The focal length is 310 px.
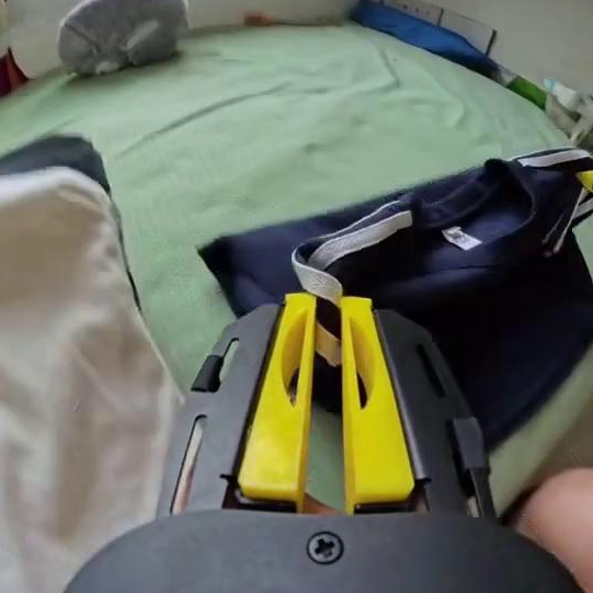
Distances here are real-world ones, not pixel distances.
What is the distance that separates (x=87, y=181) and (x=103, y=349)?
0.118m

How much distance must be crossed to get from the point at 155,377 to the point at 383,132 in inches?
23.72

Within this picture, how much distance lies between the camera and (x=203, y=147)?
1.659 feet

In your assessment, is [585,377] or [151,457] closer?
[151,457]

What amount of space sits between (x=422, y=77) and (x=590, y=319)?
0.921m

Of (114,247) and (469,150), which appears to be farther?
(469,150)

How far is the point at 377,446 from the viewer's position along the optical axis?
6.8cm

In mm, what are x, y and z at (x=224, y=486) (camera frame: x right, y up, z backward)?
(-17, -42, -61)

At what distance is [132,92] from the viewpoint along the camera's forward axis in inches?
27.58

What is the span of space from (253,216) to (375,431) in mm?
383

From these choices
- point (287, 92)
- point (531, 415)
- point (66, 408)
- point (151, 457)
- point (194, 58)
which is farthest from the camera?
point (194, 58)

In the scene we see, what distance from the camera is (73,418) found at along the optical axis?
5.81 inches

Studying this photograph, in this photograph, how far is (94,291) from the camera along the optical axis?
18.1 cm

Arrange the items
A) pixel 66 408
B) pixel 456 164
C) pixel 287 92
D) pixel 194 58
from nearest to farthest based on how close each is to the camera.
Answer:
pixel 66 408, pixel 456 164, pixel 287 92, pixel 194 58

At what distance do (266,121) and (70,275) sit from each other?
0.525 metres

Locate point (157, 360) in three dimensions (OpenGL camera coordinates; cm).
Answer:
(-10.1, -4.4, -20.7)

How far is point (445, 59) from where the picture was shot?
1.036 meters

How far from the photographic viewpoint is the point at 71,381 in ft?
0.508

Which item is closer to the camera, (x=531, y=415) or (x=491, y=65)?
(x=531, y=415)

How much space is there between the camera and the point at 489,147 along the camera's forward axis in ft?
1.904

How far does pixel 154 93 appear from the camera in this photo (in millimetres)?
685

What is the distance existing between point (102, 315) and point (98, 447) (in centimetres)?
8.3

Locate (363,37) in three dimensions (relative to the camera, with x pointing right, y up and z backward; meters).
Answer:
(0.267, 1.192, -1.101)
